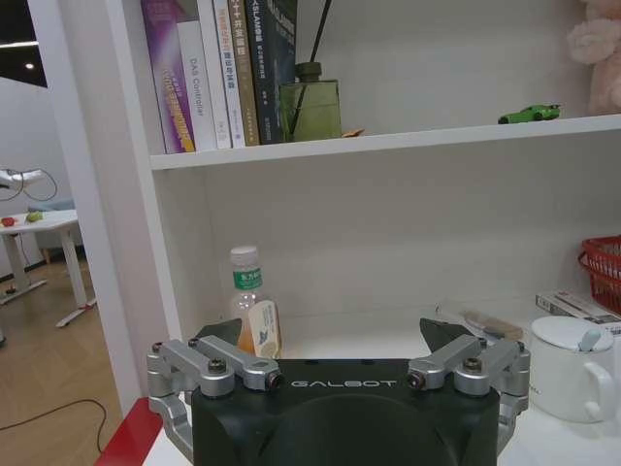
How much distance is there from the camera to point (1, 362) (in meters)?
2.294

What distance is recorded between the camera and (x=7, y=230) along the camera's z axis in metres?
2.731

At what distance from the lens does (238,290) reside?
0.558 meters

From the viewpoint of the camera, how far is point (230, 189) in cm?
73.3

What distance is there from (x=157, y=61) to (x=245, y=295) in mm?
343

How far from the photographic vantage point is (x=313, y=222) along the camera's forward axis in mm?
748

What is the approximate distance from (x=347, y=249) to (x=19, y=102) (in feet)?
17.102

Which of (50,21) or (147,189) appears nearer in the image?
(147,189)

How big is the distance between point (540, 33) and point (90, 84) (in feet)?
2.677

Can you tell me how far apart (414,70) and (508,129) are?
27.2 centimetres

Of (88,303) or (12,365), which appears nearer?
(12,365)

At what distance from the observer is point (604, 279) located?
0.680m

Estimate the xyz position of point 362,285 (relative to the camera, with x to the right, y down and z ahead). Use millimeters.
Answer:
(102, 96, 779)

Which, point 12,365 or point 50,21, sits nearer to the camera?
point 50,21

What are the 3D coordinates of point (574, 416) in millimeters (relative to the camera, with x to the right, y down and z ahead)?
(303, 205, 438)

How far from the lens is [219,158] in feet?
1.599

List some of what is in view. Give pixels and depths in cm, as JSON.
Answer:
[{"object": "bottle", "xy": [249, 309], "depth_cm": 54.7}, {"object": "white mug", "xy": [572, 367], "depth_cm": 42.7}]

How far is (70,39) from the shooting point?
676 mm
